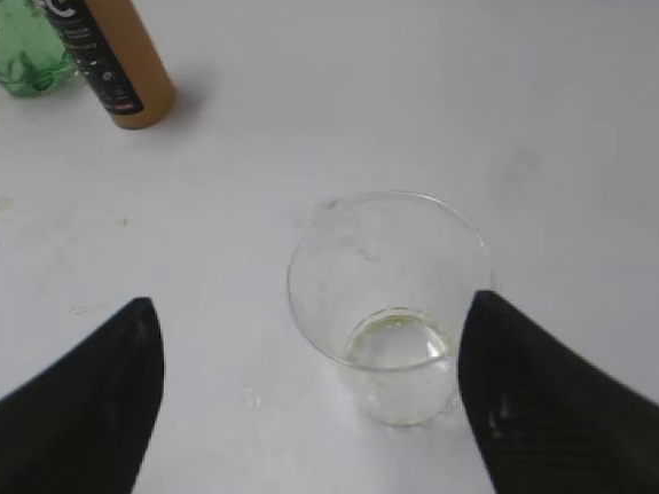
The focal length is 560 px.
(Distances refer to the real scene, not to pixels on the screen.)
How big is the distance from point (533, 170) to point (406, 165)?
0.071m

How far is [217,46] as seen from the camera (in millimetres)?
425

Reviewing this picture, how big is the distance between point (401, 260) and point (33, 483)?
24.5 cm

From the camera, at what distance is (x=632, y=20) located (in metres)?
0.369

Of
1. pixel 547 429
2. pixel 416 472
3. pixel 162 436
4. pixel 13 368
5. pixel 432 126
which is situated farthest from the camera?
pixel 432 126

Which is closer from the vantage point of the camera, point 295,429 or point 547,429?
point 547,429

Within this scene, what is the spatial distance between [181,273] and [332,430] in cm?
12.3

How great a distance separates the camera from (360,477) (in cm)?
24.1

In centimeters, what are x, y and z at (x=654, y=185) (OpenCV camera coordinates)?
(17.1, -3.3, 30.1)

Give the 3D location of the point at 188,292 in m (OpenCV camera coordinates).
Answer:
(-0.077, 0.025, 0.306)

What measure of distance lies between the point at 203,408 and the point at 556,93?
273 millimetres

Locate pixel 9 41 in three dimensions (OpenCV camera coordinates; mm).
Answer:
(-226, -145, 392)

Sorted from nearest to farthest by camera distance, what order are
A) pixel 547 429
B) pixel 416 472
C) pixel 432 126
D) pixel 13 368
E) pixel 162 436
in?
1. pixel 547 429
2. pixel 416 472
3. pixel 162 436
4. pixel 13 368
5. pixel 432 126

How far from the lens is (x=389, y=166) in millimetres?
336

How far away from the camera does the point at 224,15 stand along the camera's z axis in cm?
44.6

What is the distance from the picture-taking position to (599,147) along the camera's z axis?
319mm

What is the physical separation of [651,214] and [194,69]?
1.033 ft

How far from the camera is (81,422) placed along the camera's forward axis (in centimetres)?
7.9

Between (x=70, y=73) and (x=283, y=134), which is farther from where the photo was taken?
(x=70, y=73)

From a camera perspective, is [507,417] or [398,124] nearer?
[507,417]

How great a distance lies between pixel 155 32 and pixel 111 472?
42.5 cm

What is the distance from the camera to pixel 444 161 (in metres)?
0.331

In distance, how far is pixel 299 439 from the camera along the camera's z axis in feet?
0.831
